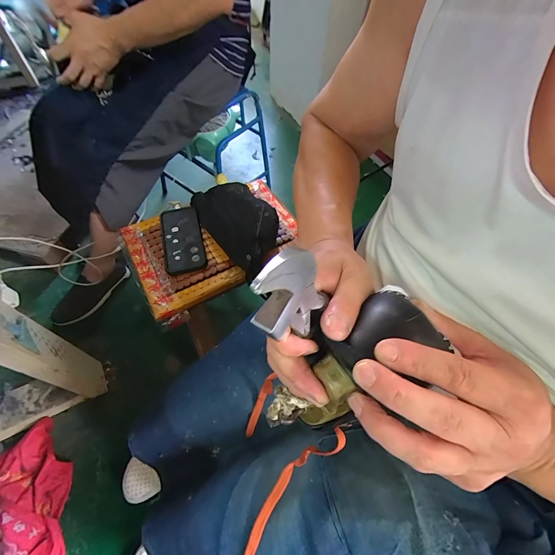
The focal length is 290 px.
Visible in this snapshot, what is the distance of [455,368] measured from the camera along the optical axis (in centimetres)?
16.1

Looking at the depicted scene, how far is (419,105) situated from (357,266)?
5.12 inches

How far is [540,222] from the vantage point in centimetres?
17.8

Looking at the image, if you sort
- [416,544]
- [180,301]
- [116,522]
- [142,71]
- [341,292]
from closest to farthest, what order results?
[341,292] < [416,544] < [180,301] < [116,522] < [142,71]

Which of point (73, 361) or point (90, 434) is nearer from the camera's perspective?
point (73, 361)

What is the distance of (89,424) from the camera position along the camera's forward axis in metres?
0.841

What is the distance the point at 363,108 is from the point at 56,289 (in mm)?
1205

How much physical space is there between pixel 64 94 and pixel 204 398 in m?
0.804

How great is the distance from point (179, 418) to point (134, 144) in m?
0.705

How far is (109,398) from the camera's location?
2.943 ft

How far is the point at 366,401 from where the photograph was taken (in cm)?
18.0

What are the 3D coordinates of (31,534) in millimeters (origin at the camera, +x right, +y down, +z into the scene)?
(-580, 605, 679)

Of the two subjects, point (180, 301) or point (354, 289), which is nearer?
point (354, 289)

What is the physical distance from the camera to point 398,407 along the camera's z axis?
155 millimetres

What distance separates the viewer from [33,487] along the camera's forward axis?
2.357 ft

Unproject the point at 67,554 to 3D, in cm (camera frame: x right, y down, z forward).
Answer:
(-50.0, 66.0, 68.7)

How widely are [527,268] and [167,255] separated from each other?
547mm

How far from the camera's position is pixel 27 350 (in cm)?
55.7

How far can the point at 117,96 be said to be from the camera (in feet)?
2.511

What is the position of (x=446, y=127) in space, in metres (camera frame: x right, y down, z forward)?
(0.120, -0.107, 0.205)

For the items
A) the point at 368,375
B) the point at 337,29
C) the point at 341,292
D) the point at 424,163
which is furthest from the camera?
the point at 337,29

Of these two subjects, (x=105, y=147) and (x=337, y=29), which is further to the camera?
(x=337, y=29)

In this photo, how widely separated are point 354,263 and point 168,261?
1.455 feet
